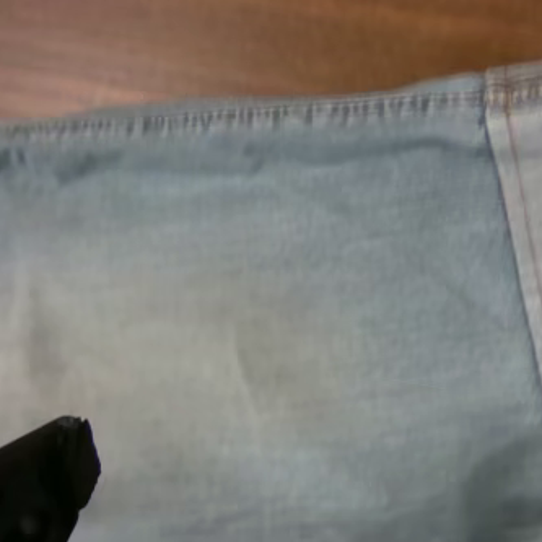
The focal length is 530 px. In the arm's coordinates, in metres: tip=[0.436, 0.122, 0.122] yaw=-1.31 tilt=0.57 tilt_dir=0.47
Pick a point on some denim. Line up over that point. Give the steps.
Denim: pixel (241, 277)
Where the gripper would land: (378, 373)
Error right in the image ~ -0.062 m
Error up in the image ~ 0.041 m
Image right, in the arm's axes = (cos(yaw), sin(yaw)) = (cos(-1.31), sin(-1.31)) = (0.258, -0.966)
Image up, in the arm's axes = (-sin(yaw), cos(yaw)) = (0.966, 0.258)
Move = error right * image right + error up * image up = -0.062 * (0.258, -0.966) + 0.041 * (0.966, 0.258) = (0.024, 0.070) m
Target = tip + move = (0.436, 0.122) + (0.024, 0.070) = (0.460, 0.192) m
Length of the move = sqrt(0.024**2 + 0.070**2) = 0.074 m
Lined up before moving (within 0.02 m)? 0.074 >= 0.02, so no
